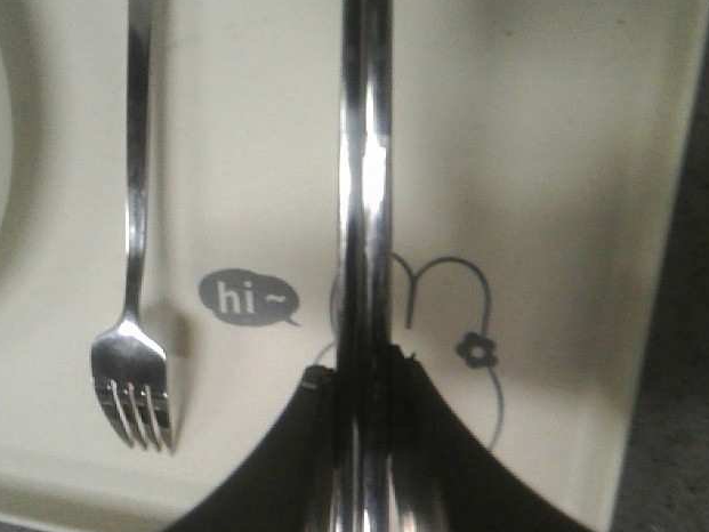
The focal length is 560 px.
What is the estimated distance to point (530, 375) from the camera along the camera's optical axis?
0.557 ft

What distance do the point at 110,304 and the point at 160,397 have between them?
0.036 metres

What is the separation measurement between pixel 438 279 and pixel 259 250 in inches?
2.19

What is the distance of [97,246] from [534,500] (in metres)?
0.157

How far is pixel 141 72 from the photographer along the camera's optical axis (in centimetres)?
16.6

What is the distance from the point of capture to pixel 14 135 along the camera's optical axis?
177 millimetres

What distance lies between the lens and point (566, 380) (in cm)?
16.8

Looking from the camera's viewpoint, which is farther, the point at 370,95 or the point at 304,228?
the point at 304,228

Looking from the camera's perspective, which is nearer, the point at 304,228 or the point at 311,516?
the point at 311,516

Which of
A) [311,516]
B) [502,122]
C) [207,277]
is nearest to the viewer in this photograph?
[311,516]

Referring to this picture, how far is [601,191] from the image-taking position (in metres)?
0.156

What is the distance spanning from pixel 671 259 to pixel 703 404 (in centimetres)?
4.5

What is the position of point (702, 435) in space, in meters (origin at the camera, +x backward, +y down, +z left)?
(-0.168, 0.050, -0.102)

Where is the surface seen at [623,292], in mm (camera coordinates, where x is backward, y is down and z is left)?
(-161, 8, -77)

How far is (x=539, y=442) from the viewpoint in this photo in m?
0.173

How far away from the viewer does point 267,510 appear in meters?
0.068

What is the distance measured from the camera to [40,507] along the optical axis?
20.3 centimetres

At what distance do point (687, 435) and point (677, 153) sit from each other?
8.3cm

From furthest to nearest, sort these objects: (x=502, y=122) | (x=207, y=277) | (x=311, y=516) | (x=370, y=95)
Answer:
(x=207, y=277), (x=502, y=122), (x=370, y=95), (x=311, y=516)

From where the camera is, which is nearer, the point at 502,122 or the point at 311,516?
the point at 311,516

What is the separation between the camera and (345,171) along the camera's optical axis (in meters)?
0.106

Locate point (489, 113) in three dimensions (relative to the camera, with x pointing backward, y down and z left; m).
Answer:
(-0.157, -0.043, -0.038)
